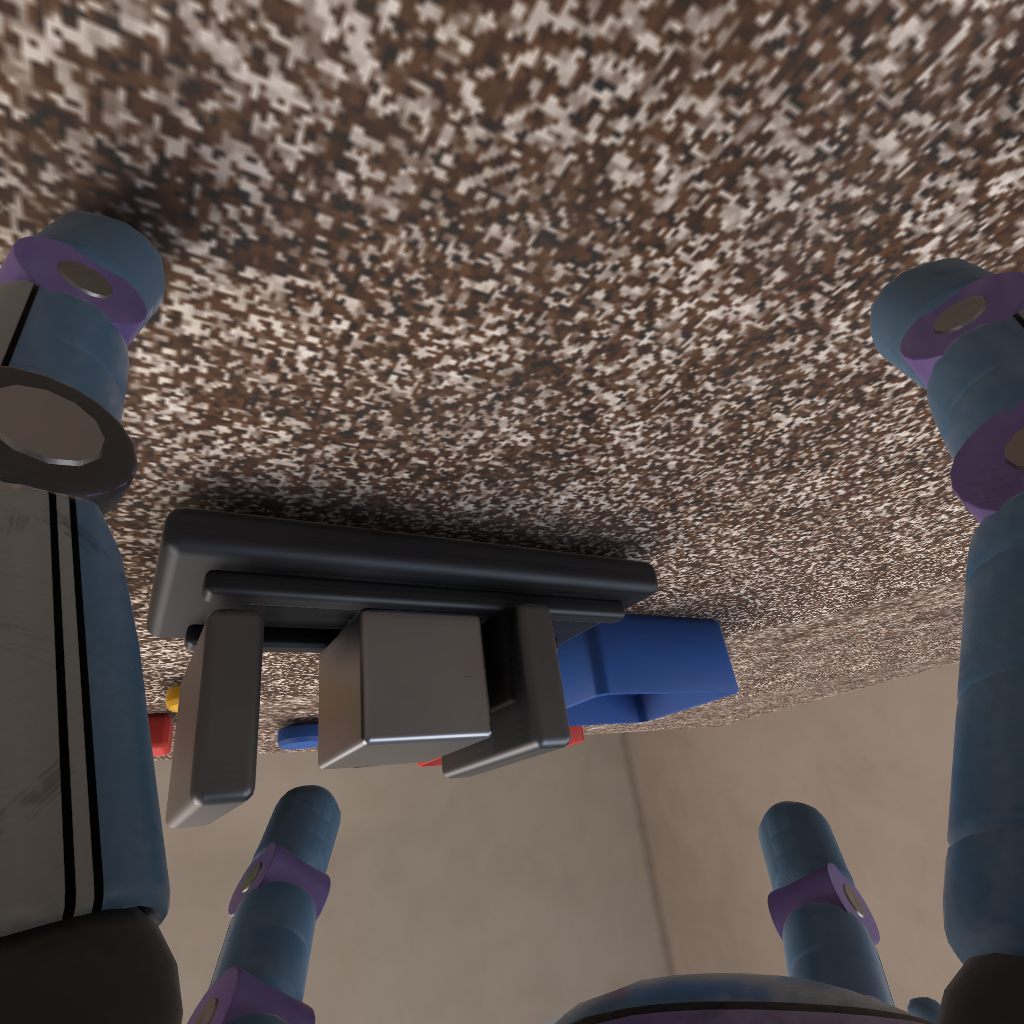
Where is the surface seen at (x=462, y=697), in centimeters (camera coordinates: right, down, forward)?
(-2.0, 7.4, 24.7)

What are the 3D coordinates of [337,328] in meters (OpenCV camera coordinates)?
(-0.046, -0.048, 0.162)

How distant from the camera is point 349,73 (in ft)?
0.36

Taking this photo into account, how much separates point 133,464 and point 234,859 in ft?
10.18

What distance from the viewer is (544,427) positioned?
215 mm

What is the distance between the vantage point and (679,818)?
339.6 centimetres

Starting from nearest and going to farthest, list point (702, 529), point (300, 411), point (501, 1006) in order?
1. point (300, 411)
2. point (702, 529)
3. point (501, 1006)

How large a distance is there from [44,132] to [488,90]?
8.1 centimetres

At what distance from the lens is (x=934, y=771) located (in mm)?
2367

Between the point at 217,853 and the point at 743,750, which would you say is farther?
the point at 743,750

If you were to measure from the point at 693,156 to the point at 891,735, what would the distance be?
298.2cm

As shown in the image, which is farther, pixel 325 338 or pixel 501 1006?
pixel 501 1006

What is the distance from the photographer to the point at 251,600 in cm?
22.5

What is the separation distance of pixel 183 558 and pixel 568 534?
0.537ft

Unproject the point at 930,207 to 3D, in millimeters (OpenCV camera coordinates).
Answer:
(103, -75, 153)

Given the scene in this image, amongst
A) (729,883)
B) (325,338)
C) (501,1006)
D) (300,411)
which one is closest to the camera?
(325,338)

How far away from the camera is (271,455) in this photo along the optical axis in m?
0.21

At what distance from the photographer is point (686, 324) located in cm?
17.8

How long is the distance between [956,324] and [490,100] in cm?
9.1

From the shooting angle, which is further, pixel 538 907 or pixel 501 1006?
pixel 538 907

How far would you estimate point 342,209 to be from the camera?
0.13 m

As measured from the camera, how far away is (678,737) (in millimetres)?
3476

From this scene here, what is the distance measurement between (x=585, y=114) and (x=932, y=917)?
10.227 ft
